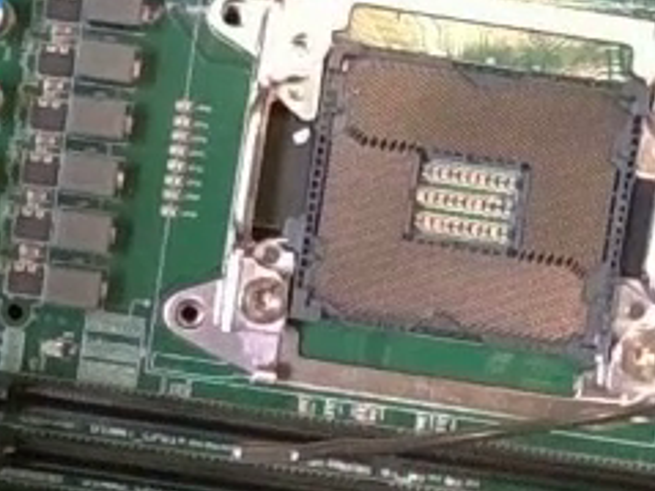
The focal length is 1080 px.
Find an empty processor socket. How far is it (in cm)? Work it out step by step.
Location: (467, 198)
Edges: (314, 180), (627, 222)
Apparent size = sqrt((627 - 314)^2 + (222 - 180)^2) = 316 px
Actual size ≈ 5.8 cm
Depth = focal length * actual size / apparent size = 1080 * 5.8 / 316 = 19.8 cm
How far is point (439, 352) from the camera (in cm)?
20.3
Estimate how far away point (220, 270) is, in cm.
20.3
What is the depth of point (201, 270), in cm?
20.3
